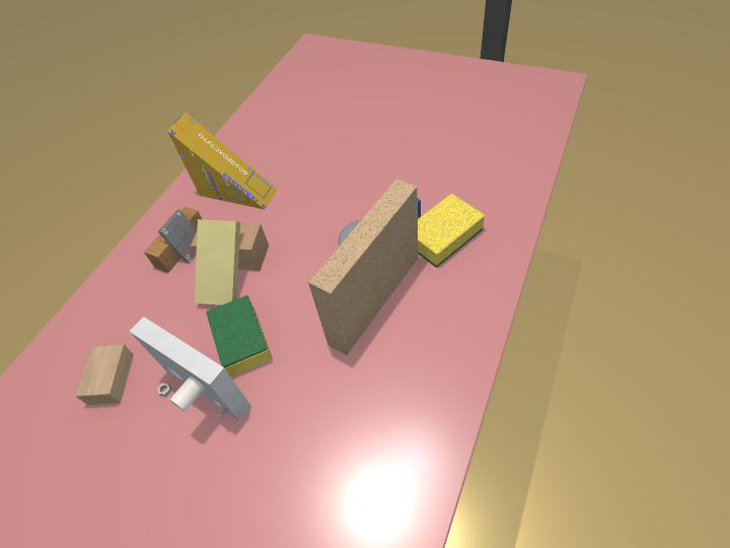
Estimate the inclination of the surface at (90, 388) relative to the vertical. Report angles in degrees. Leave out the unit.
90
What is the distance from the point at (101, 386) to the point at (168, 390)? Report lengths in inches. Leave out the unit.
4
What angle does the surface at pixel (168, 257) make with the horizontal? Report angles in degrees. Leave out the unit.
90
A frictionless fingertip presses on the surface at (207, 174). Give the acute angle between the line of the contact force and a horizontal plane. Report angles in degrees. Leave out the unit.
0
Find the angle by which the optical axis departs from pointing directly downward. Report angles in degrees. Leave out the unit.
37
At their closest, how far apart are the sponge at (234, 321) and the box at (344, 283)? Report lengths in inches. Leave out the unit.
3
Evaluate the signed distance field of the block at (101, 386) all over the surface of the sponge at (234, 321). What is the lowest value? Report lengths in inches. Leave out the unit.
5
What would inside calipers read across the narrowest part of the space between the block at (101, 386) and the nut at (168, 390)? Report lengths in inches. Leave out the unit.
2
